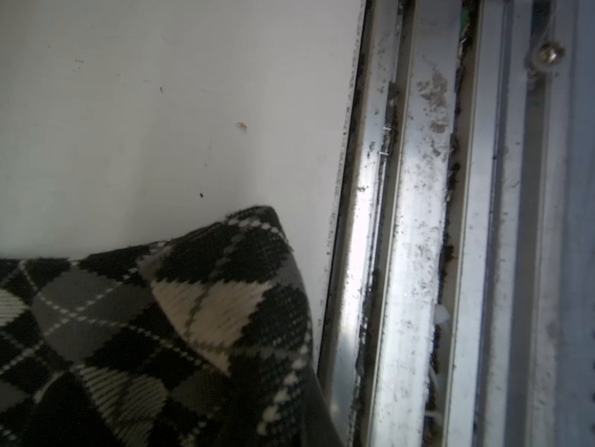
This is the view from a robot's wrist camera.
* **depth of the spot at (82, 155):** 11.1 centimeters
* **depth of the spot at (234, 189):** 11.3 centimeters
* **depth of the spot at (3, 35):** 11.5 centimeters
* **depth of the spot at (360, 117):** 11.9 centimeters
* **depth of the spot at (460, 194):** 11.6 centimeters
